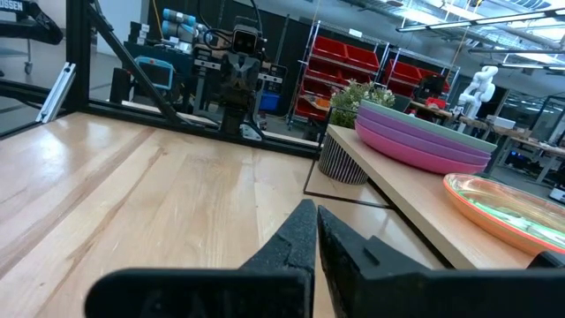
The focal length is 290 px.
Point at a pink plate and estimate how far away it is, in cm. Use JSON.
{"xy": [417, 158], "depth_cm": 35.9}
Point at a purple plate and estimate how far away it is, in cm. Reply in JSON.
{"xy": [397, 136], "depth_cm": 36.1}
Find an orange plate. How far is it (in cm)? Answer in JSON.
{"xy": [518, 216], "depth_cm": 27.9}
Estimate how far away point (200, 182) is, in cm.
49.9
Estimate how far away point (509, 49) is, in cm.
451.2
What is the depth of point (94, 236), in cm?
31.9
